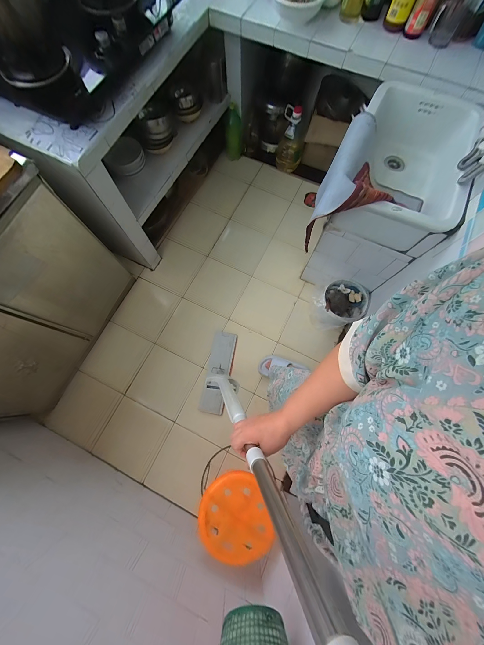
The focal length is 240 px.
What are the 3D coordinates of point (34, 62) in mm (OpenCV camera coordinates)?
(-608, -762, 703)

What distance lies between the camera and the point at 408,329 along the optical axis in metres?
0.237

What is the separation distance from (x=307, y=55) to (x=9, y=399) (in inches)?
76.10

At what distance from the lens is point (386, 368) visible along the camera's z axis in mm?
266

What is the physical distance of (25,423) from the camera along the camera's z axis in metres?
1.064

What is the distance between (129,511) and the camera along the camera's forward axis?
2.959ft

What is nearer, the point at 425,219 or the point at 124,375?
the point at 425,219

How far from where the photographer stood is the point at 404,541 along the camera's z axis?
19.5 centimetres

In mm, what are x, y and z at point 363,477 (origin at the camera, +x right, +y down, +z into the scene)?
(118, 150, 233)

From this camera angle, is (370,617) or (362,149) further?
(362,149)

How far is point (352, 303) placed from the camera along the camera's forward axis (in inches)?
46.11

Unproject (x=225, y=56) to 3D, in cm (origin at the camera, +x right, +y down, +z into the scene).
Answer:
(-8.1, -134.7, 121.5)

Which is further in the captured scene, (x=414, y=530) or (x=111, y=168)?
(x=111, y=168)

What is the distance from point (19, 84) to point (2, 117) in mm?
130

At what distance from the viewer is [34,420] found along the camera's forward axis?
111.8 centimetres

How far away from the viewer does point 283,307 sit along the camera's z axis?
54.88 inches

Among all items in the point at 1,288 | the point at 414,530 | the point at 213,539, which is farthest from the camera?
the point at 213,539

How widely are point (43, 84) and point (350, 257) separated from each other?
4.053 ft

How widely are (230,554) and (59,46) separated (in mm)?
1714

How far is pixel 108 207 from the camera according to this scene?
95.9 cm

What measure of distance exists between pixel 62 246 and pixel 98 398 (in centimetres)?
76.3

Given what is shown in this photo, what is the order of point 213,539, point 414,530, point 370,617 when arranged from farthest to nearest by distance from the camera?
1. point 213,539
2. point 370,617
3. point 414,530

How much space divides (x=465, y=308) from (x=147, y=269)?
4.831ft
